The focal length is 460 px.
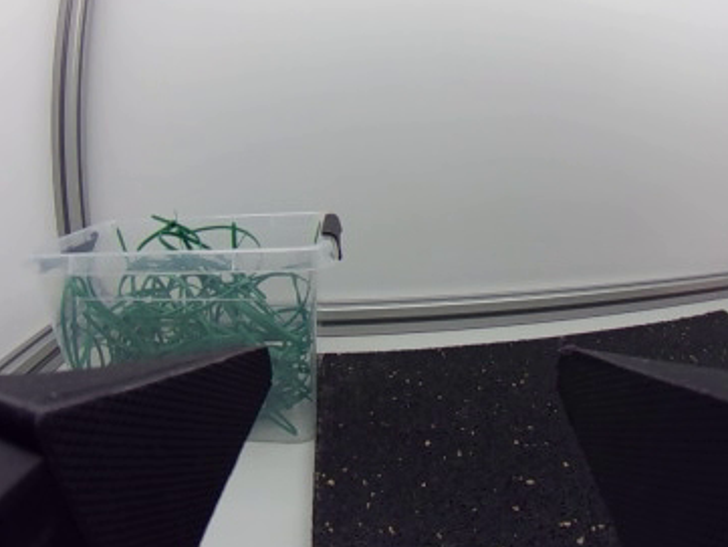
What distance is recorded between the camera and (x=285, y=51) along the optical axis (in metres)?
0.553

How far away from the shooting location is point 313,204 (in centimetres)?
61.2

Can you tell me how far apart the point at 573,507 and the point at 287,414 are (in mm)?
236

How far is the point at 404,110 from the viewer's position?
58.3 cm

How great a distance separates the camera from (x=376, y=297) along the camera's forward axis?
2.134ft

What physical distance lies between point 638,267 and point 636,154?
189 mm

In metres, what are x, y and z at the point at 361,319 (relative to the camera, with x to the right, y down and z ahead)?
(-0.003, 0.063, 0.615)

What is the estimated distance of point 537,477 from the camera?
0.977 feet

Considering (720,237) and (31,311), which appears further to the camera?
(720,237)

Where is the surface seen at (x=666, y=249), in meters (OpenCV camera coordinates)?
(0.513, -0.033, 0.658)

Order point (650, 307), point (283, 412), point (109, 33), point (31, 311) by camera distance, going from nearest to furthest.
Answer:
point (283, 412)
point (31, 311)
point (109, 33)
point (650, 307)

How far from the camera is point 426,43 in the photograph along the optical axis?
0.558 meters

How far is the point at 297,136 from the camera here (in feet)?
1.922

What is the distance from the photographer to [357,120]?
1.916ft

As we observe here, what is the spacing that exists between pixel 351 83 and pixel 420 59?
99mm

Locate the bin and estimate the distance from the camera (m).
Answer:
[190,291], 0.324 m

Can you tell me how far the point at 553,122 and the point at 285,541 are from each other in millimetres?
611

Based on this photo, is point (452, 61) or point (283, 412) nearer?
point (283, 412)
